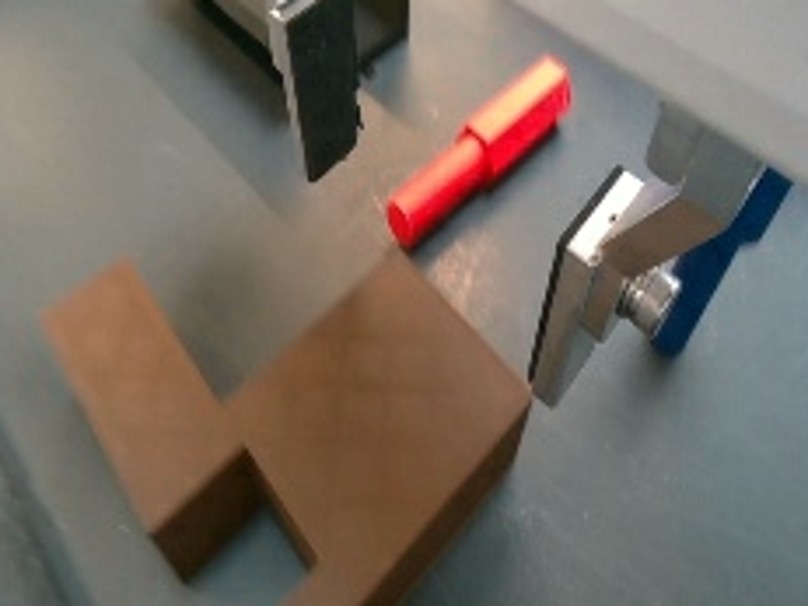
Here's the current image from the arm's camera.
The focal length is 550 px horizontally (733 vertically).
Judging from the image, the red peg is about 10.0 cm long.
